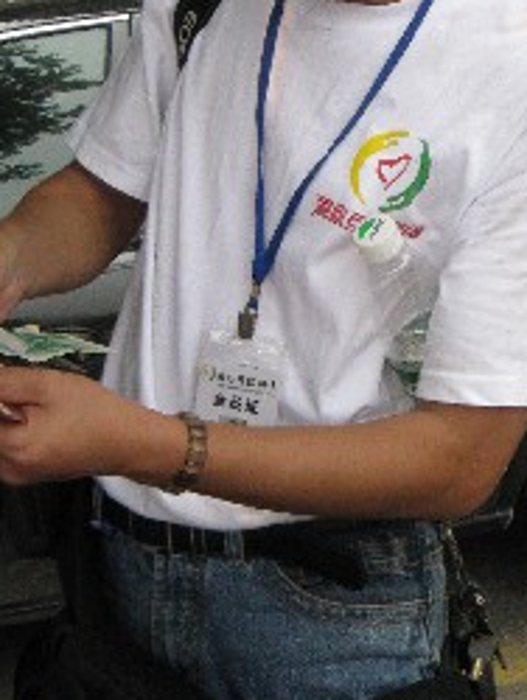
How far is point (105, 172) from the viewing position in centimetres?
186

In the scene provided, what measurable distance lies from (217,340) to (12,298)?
0.96 feet

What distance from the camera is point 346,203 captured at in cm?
154

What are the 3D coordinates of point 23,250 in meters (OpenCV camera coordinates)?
(-0.26, -0.11, 1.84)

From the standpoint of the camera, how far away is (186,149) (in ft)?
5.58

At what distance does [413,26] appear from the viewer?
1.55 meters

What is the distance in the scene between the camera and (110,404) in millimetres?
1423

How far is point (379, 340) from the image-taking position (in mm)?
1581

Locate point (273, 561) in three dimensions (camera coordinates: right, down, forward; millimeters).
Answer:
(10, 201, 1650)

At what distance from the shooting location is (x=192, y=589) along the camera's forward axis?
1.69m

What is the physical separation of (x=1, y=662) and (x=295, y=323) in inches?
96.4

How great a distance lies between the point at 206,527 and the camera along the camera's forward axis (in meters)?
1.66

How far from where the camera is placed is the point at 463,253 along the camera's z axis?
59.2 inches

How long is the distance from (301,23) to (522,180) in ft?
0.92

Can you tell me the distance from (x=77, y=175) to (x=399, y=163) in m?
0.50

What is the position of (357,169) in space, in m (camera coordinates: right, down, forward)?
(0.09, -0.16, 1.55)

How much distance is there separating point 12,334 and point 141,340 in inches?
7.7

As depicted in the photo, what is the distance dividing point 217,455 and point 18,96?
7.65ft
